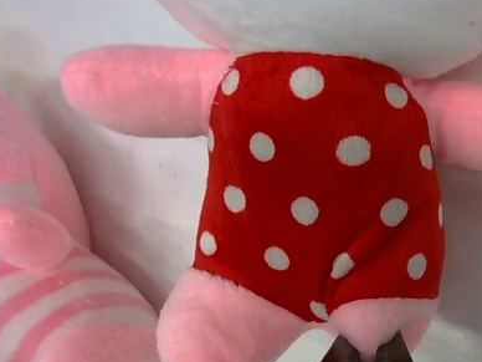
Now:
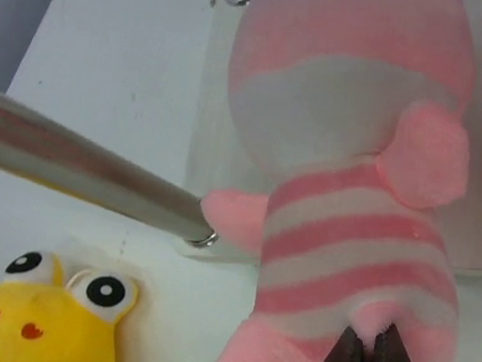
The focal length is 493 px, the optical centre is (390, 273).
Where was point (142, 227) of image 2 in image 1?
out of view
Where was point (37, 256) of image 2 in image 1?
out of view
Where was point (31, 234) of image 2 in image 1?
out of view
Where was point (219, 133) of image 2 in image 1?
out of view
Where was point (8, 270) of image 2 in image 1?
out of view
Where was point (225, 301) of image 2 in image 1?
out of view
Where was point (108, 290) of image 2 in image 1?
out of view
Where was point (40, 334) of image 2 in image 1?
out of view
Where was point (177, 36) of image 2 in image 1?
out of view
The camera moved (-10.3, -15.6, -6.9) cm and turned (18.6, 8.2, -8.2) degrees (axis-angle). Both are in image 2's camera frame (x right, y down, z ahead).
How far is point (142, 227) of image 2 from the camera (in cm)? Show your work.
Same point in image 1: out of view, so can't triangulate
Depth ≈ 37.9 cm
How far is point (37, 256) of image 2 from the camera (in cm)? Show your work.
Same point in image 1: out of view, so can't triangulate
Depth ≈ 34.7 cm
